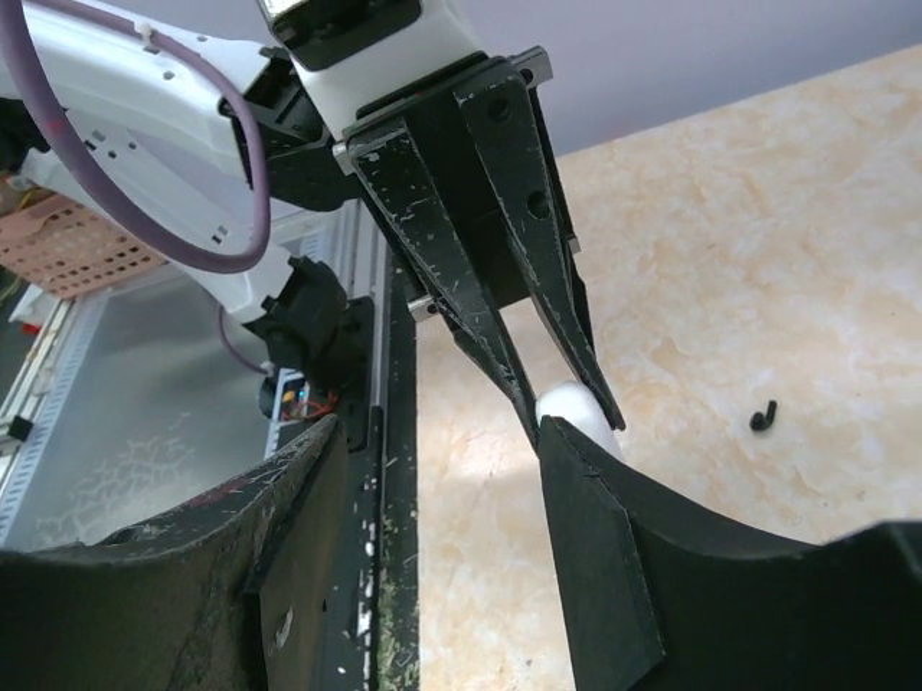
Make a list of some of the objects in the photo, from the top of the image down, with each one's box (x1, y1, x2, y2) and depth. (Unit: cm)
1. pink plastic basket: [0, 196, 164, 299]; 80.8 cm
2. small black plastic part: [749, 400, 778, 432]; 44.0 cm

